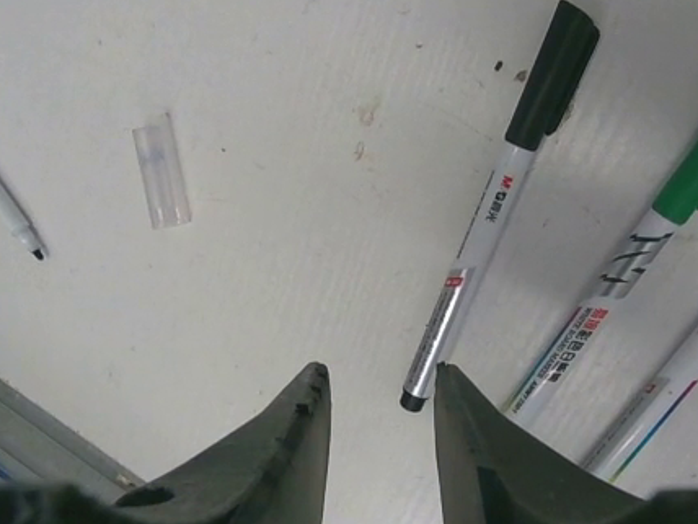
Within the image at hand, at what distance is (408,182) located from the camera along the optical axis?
219mm

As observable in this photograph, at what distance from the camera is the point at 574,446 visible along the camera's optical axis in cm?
20.9

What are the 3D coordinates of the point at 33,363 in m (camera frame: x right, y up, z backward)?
(-0.158, -0.051, -0.325)

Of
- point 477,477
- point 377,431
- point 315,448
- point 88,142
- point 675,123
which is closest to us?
point 477,477

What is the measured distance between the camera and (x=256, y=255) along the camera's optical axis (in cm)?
25.2

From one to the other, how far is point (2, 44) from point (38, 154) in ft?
0.158

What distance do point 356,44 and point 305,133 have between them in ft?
0.116

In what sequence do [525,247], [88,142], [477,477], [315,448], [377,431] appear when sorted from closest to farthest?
1. [477,477]
2. [315,448]
3. [525,247]
4. [377,431]
5. [88,142]

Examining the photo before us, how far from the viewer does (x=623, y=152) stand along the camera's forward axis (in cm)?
18.7

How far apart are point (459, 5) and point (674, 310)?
116mm

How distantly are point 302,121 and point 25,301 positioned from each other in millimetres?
179

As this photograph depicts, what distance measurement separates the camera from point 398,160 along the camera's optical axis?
8.62 inches

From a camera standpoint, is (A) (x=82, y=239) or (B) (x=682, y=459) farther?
(A) (x=82, y=239)

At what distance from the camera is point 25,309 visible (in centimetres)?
31.9

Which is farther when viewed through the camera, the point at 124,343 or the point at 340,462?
the point at 124,343

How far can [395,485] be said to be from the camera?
244 mm

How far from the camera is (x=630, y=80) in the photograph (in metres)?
0.182

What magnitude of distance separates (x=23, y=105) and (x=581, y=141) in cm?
23.9

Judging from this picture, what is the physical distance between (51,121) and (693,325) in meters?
0.268

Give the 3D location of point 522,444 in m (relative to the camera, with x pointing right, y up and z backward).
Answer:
(0.026, -0.027, -0.091)

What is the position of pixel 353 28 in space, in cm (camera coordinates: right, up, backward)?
(0.2, 7.8, -21.8)

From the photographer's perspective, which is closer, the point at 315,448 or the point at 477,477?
the point at 477,477

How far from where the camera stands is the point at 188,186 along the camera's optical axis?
10.27 inches
